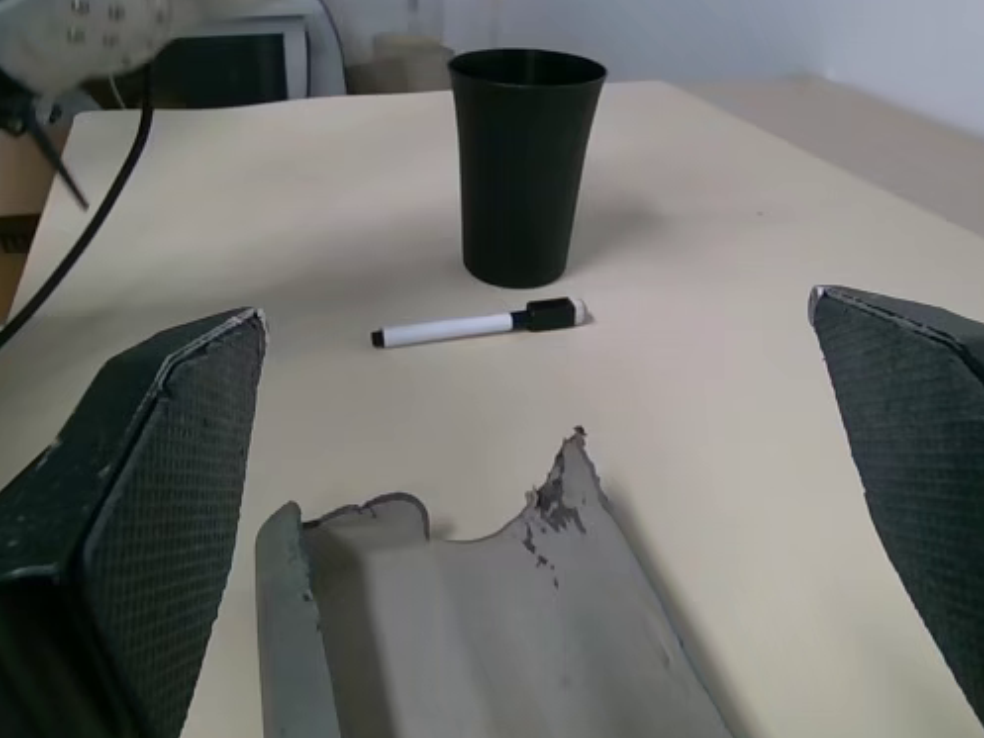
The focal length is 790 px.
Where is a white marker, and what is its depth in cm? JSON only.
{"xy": [561, 313], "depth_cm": 40.4}
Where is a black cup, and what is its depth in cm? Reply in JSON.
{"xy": [517, 220], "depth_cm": 42.6}
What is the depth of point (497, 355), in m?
0.382
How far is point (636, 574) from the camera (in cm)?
25.4
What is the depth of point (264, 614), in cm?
22.0
